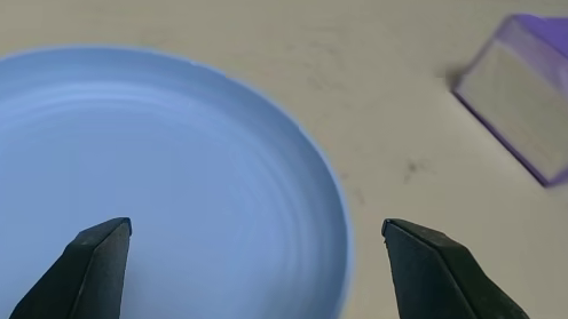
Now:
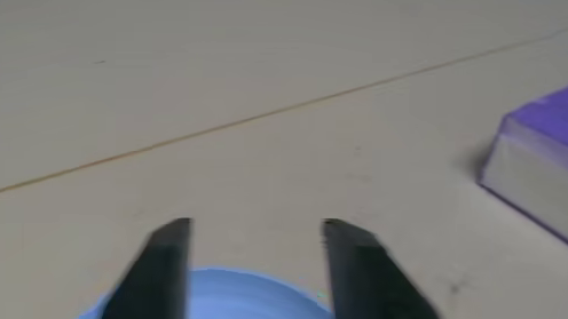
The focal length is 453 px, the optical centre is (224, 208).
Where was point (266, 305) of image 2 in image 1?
[223, 115]
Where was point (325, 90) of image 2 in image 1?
out of view
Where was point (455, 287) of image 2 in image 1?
[412, 166]
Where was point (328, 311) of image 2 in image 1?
[291, 134]
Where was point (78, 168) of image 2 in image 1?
out of view
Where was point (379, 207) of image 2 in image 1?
[354, 81]
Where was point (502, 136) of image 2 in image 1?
[496, 42]
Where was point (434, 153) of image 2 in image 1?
[416, 55]
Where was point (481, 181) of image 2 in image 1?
[456, 88]
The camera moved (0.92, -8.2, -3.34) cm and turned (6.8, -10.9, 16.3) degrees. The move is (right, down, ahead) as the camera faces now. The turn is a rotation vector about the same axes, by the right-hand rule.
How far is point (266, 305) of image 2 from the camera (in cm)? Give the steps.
Match in image 1: (223, 115)
Lens distortion: small
Without the rotation = (223, 115) rotated by (-6.8, 10.9, -16.3) degrees = (290, 160)
Disparity in y = 160 - 305 = -145 px
Pixels from centre = 160 - 208 = -48 px
Depth = (focal length * move down - pixels from centre * move ahead) / disparity = (453 * (-8.2) - (-48) * (-3.34)) / (-145) = (-3714.6 - 160.32) / (-145) = -3874.92 / (-145) = 26.7 cm
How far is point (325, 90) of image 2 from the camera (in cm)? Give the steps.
Match in image 1: out of view, so can't triangulate
Depth by eye ~ 45.6 cm
